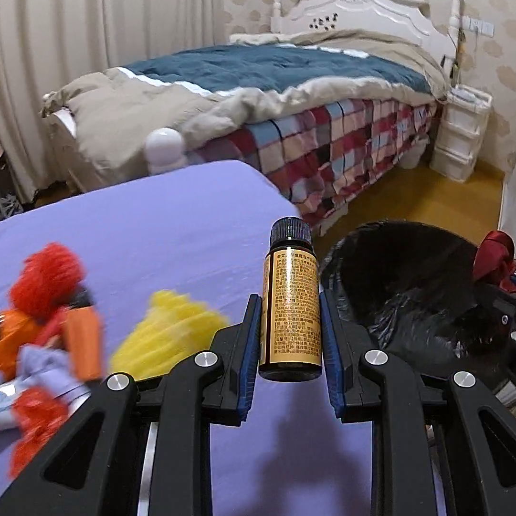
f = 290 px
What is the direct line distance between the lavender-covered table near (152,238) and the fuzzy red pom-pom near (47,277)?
about 4.4 in

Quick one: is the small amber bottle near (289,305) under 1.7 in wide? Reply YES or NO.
YES

